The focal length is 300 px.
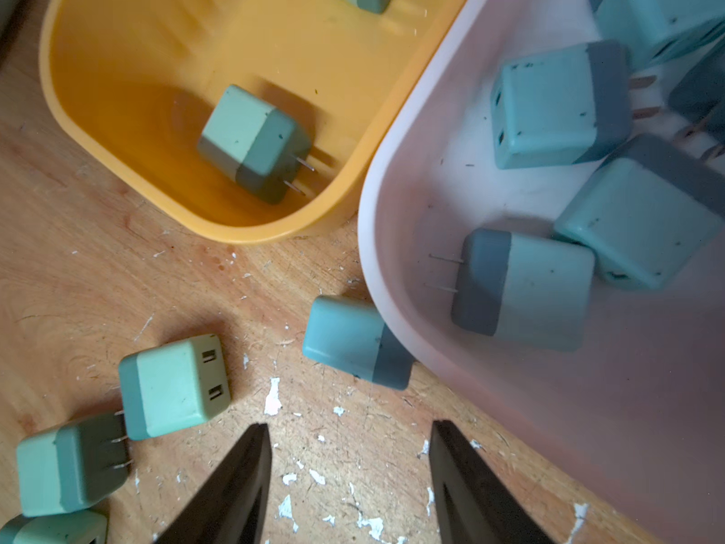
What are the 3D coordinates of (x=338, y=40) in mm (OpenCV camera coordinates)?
(-14, -124, 172)

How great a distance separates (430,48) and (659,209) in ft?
0.337

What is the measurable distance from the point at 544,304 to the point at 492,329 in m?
0.021

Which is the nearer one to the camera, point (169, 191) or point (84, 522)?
point (169, 191)

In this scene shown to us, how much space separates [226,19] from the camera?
18.6 cm

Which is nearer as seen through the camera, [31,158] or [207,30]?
[207,30]

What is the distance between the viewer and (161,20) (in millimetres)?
163

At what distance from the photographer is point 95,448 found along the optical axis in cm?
16.3

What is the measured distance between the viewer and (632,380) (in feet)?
0.465

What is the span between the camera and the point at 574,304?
0.121 metres

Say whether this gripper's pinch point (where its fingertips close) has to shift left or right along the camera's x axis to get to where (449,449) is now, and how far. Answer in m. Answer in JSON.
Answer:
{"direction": "right", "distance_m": 0.026}

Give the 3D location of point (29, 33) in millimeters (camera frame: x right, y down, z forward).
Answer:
(-256, -171, 218)

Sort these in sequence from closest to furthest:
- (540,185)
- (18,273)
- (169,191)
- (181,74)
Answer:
(169,191) < (540,185) < (181,74) < (18,273)

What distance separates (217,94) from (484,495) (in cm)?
22.1

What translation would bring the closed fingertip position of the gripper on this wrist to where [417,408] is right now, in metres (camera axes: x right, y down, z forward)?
(0.031, 0.015, 0.060)

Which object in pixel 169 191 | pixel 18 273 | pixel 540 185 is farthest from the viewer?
pixel 18 273

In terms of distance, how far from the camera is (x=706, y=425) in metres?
0.137

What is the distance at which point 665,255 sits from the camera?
118 millimetres

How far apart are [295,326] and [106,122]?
12.8cm

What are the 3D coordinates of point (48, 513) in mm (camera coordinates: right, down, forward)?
(-167, 120, 157)

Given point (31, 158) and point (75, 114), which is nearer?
point (75, 114)

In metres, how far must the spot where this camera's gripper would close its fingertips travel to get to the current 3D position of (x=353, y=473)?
0.079

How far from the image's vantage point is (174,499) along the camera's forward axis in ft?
0.571

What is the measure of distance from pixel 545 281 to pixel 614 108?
0.232ft

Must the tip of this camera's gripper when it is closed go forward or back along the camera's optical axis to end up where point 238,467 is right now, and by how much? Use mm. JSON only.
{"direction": "back", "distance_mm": 23}

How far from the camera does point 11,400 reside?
0.647 ft

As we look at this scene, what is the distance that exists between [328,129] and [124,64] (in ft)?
0.368
